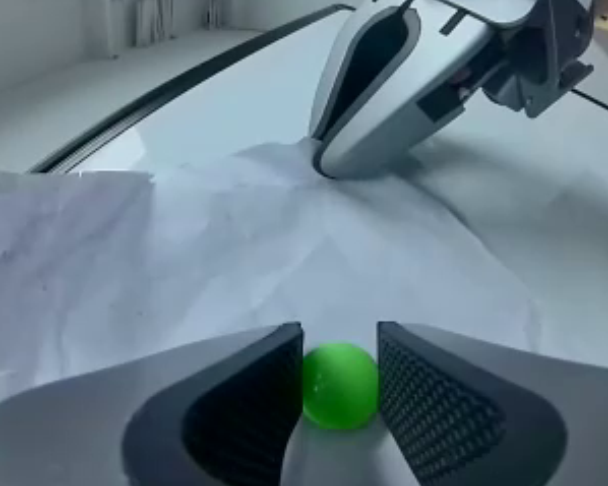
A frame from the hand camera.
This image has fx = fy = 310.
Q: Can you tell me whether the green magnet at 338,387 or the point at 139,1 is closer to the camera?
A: the green magnet at 338,387
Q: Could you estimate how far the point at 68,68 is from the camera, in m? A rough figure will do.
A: around 1.10 metres
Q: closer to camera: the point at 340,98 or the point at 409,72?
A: the point at 409,72
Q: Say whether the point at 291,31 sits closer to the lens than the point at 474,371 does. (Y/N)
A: N
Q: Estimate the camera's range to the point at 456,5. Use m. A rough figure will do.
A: around 0.09 metres
